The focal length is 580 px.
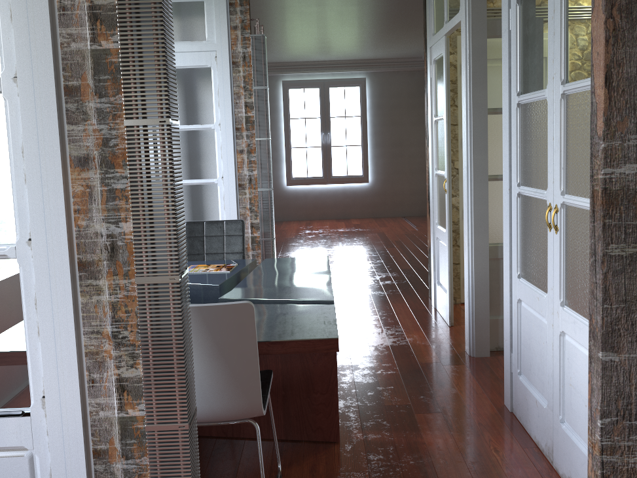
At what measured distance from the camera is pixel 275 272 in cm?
355

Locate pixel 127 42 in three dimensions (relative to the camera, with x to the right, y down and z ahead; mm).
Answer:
(-467, -482, 1399)

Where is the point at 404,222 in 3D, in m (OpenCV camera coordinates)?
(1.53, -0.29, 10.34)

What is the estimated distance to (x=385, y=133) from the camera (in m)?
11.0

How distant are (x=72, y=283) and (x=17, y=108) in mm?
471

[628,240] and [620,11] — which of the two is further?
[628,240]

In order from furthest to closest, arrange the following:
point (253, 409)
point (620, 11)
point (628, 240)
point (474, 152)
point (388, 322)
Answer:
1. point (388, 322)
2. point (474, 152)
3. point (253, 409)
4. point (628, 240)
5. point (620, 11)

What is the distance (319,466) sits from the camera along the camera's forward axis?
263cm

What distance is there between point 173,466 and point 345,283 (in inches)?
177

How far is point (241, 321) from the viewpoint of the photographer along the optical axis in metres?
1.91

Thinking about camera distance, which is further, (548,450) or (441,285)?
(441,285)

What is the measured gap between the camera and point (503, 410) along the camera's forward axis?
121 inches

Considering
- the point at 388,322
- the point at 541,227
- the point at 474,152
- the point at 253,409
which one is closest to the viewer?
the point at 253,409

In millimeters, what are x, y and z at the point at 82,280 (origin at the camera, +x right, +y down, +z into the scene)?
(-612, 107, 1518)

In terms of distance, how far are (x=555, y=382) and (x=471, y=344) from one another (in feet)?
4.56

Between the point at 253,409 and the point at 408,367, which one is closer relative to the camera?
the point at 253,409

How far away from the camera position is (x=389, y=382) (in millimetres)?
3496

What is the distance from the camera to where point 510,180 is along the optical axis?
287 centimetres

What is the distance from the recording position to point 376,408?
3174 millimetres

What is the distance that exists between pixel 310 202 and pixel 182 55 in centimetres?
686

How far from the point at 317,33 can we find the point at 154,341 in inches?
286

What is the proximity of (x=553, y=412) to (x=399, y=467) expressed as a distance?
701 mm

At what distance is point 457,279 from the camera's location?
5074mm
